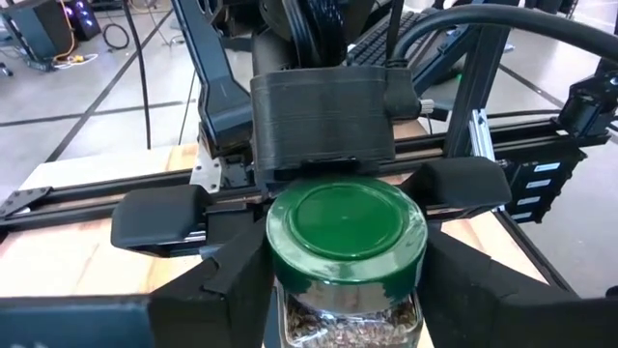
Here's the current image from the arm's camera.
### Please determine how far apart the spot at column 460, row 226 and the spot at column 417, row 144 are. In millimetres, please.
173mm

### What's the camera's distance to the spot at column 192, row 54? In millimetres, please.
398mm

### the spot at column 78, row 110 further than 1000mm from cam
yes

